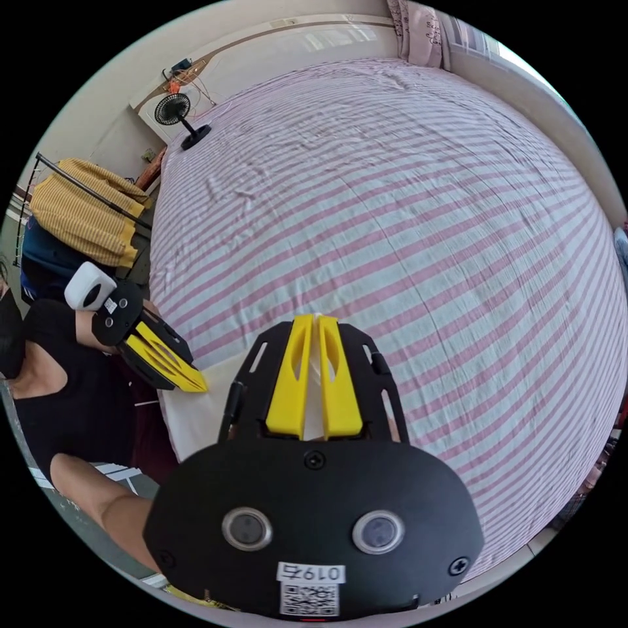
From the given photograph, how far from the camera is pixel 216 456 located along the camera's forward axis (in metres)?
0.043

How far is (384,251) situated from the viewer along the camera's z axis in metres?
0.242

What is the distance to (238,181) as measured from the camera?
1.220 feet

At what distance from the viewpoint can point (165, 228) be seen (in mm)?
425

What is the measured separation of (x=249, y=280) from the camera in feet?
0.963

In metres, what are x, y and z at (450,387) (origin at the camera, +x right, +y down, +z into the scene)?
(0.172, 0.089, 0.190)

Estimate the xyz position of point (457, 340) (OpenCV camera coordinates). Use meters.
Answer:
(0.184, 0.029, 0.198)

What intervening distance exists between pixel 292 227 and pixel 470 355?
1.092 feet

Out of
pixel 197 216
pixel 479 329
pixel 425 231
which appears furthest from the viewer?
pixel 197 216

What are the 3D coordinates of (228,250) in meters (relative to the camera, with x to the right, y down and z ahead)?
(-0.174, -0.132, 0.325)

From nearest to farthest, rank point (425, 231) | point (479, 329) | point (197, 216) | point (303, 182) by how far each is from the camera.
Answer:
point (479, 329) < point (425, 231) < point (303, 182) < point (197, 216)

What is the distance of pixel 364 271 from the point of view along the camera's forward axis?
24.4 cm

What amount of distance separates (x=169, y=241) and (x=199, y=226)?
12.8cm

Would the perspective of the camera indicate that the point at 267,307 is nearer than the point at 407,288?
No

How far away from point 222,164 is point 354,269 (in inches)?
23.02

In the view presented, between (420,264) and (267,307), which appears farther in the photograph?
(267,307)

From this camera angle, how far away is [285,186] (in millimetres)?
322

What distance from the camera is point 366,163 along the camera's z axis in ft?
0.935

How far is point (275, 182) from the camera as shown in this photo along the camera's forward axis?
1.095 feet

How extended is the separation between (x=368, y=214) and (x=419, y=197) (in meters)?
0.101

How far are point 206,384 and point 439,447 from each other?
36.4cm

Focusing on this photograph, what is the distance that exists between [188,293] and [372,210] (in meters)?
0.389

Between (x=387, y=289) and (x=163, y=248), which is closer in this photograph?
(x=387, y=289)
